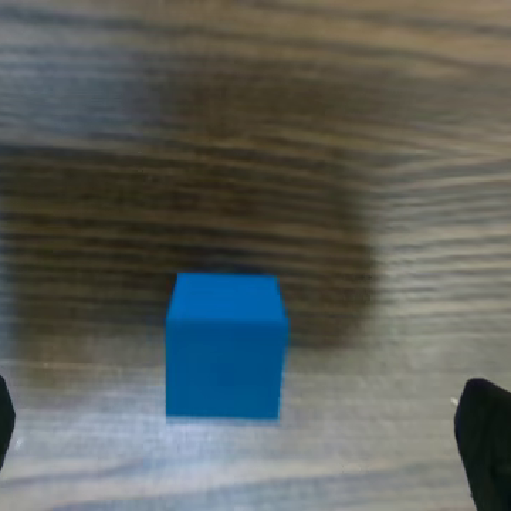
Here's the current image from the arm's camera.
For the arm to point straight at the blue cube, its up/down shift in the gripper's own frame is 12 mm up.
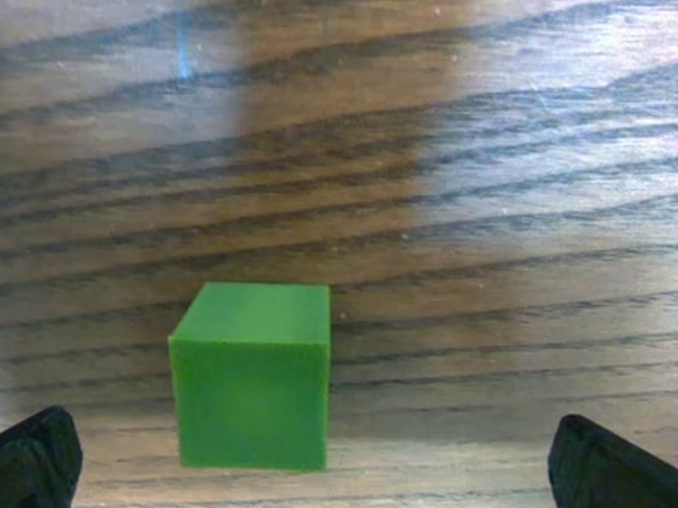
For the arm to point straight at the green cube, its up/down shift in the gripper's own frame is 21 mm up.
